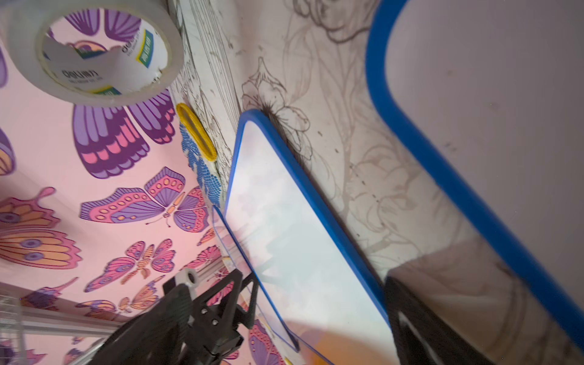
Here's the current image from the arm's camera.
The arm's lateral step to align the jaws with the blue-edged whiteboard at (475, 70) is 0.039 meters right.
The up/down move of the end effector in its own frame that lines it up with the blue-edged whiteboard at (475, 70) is 0.088 meters up.
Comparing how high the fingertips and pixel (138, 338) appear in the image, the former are higher.
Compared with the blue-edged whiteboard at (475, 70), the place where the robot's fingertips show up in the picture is lower.
